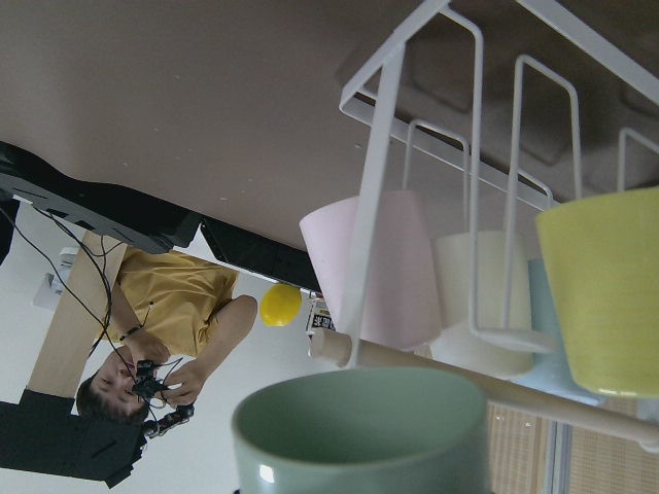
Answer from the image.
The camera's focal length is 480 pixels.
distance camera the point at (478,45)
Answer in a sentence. It's 23.4 cm away.
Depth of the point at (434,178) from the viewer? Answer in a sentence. I'd estimate 39.5 cm.
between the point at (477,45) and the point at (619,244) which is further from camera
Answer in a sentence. The point at (477,45), it's more distant.
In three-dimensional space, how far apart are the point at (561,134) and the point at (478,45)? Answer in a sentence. I get 10.7 cm.
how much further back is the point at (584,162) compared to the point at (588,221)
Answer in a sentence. The point at (584,162) is farther by 12.2 cm.
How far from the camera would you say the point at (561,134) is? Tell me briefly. Close to 30.5 cm.
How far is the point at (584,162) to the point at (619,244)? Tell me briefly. approx 15.3 cm
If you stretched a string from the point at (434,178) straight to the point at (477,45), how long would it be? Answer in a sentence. The distance is about 16.6 cm.
